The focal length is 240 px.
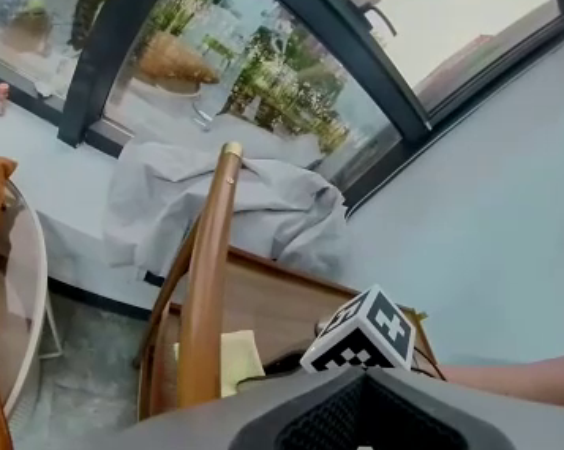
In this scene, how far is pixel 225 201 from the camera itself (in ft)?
0.79

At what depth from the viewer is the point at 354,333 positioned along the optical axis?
15.9cm

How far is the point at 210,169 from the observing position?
0.72m

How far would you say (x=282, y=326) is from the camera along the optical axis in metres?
0.36

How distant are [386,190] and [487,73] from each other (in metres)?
0.54

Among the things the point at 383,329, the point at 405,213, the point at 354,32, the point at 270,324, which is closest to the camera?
the point at 383,329

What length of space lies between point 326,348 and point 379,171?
2.547 ft

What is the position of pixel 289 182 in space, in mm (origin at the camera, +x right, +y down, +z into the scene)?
(22, -132, 752)

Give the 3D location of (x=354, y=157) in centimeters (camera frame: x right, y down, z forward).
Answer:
(29.4, -29.4, 96.7)

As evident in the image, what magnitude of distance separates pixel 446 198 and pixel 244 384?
28.08 inches

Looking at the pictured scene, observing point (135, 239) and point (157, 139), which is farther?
point (157, 139)

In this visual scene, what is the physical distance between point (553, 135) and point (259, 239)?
35.56 inches

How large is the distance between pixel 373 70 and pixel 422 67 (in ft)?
0.58

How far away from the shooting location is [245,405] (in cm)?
7.2

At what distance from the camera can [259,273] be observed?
1.312 feet

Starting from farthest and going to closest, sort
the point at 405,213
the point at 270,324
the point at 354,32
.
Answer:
the point at 405,213, the point at 354,32, the point at 270,324

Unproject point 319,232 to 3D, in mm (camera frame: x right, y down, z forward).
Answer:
(101, 21, 644)

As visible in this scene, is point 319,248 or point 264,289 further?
point 319,248

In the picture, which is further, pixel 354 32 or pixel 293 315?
pixel 354 32

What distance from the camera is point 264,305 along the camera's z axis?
36.5cm

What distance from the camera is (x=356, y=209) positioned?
85.7cm

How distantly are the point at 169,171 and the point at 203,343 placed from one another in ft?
2.10

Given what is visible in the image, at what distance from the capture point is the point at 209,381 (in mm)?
133
